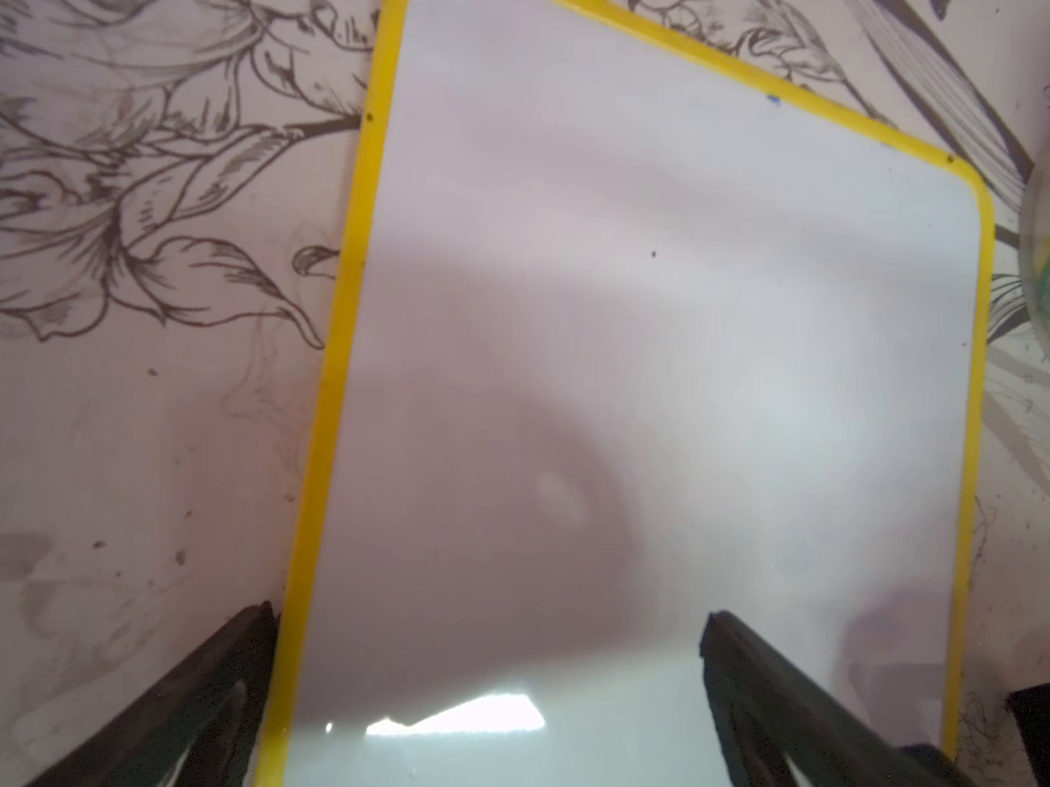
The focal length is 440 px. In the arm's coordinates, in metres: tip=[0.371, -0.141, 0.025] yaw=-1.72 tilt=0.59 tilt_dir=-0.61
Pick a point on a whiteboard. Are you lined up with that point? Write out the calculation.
Whiteboard: pixel (657, 367)
Where the gripper would land: (474, 608)
Offset right in the picture ≈ 0.052 m
Offset up in the picture ≈ 0.056 m
Picture right, in the arm's axes = (cos(yaw), sin(yaw)) = (cos(-1.72), sin(-1.72)) = (-0.149, -0.989)
Picture up, in the arm's axes = (-sin(yaw), cos(yaw)) = (0.989, -0.149)
Move = offset right × picture right + offset up × picture up = 0.052 × (-0.149, -0.989) + 0.056 × (0.989, -0.149) = (0.048, -0.060) m
Target = tip + move = (0.371, -0.141) + (0.048, -0.060) = (0.419, -0.201) m
Length of the move = √(0.048² + (-0.060)²) = 0.077 m
Lined up (within 0.02 m)? 0.077 ≥ 0.02, so no
